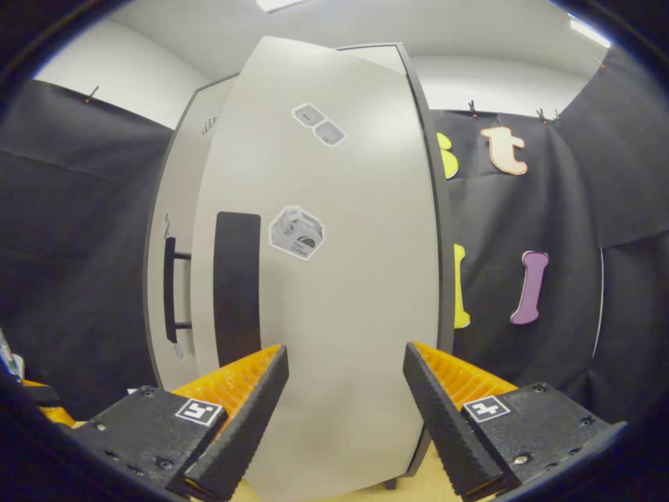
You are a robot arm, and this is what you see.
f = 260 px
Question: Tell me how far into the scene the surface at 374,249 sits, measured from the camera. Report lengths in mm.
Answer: Roughly 264 millimeters from the viewpoint.

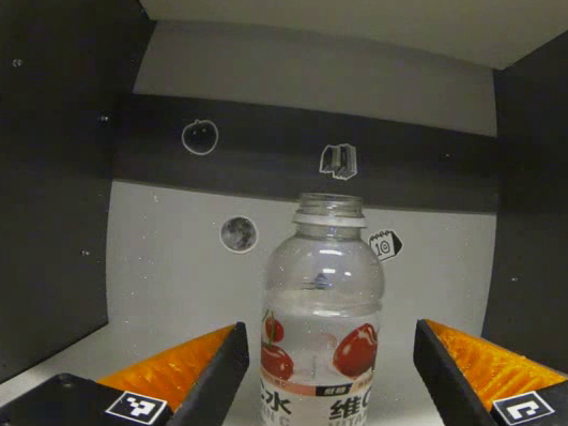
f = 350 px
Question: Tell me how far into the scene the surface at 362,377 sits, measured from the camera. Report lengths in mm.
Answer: Roughly 147 millimeters from the viewpoint.

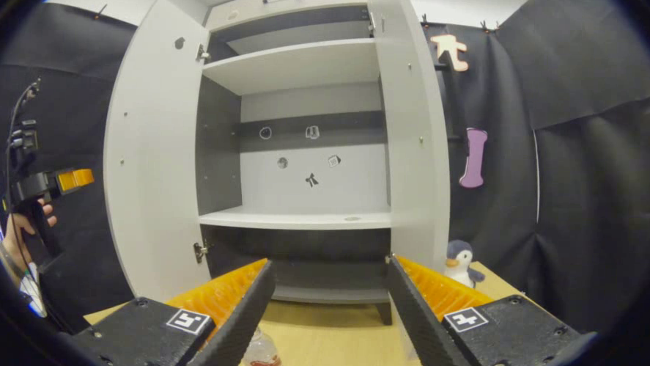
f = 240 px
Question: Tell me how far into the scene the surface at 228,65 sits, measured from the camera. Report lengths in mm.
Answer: Roughly 516 millimeters from the viewpoint.

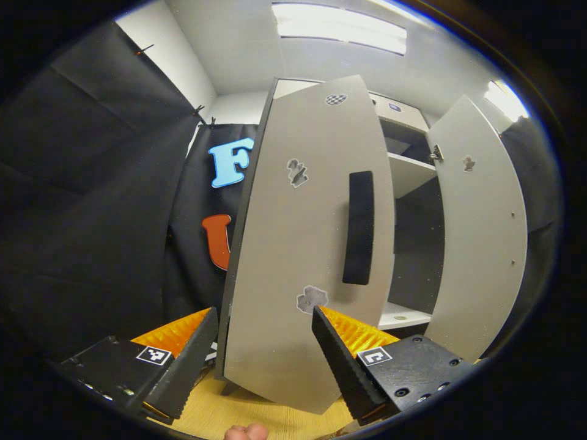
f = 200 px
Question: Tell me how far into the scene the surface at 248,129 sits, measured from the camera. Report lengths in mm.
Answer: Roughly 1102 millimeters from the viewpoint.

